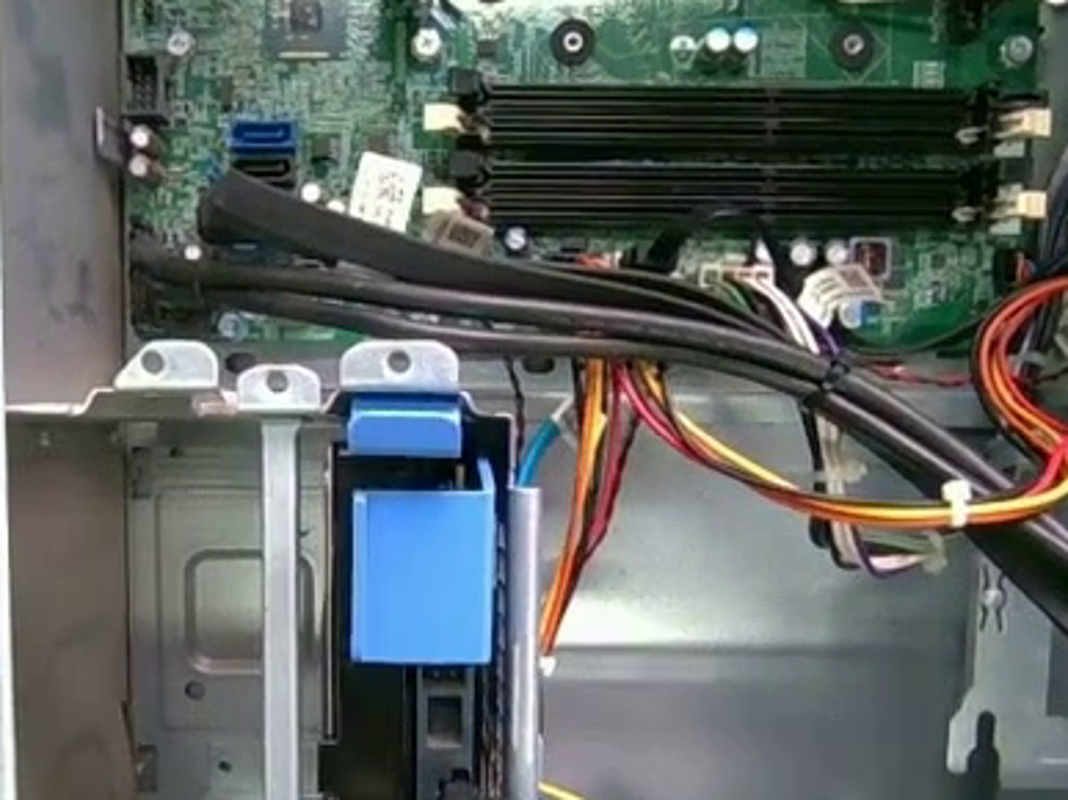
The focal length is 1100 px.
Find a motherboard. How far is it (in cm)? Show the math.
Position in the image: (481, 56)
Endpoints: (126, 12), (997, 119)
Size in pixels = √((997 - 126)² + (119 - 12)²) = 878 px
Actual size ≈ 23.0 cm
Distance = focal length · actual size / size in pixels = 1100 · 23.0 / 878 = 28.8 cm
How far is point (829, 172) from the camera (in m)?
0.287
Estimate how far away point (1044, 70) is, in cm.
29.2
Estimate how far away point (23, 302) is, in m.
0.225
